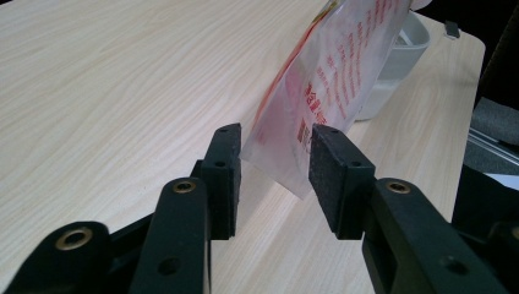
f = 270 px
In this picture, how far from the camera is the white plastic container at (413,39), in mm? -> ~259 millimetres.
